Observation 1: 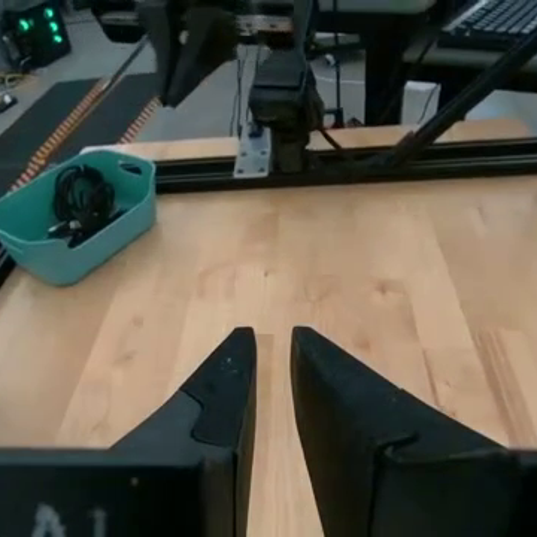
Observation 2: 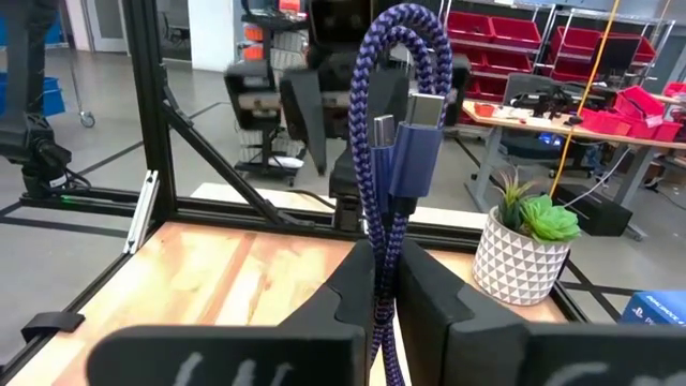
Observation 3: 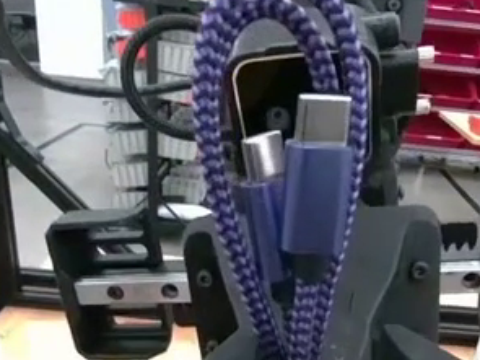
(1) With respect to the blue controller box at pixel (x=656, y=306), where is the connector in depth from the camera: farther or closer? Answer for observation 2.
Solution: closer
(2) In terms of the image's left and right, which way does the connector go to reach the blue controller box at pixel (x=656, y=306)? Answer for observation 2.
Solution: right
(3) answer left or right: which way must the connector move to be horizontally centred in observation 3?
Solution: left
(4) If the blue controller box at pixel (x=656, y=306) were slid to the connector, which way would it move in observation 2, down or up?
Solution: up
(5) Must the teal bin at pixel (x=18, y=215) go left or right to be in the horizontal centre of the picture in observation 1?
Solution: right
